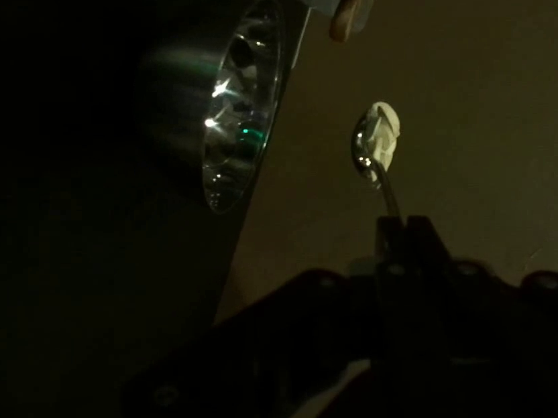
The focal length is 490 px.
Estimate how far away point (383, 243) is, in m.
0.15
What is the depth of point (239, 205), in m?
0.56
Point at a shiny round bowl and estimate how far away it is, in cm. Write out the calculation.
Position in the image: (213, 68)
Edge pixels: (190, 194), (222, 1)
Size in pixels = sqrt((222 - 190)**2 + (194 - 1)**2) = 196 px
True size ~ 9.7 cm
Distance = focal length * true size / size in pixels = 490 * 9.7 / 196 = 24.2 cm
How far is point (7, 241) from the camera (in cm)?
21.2
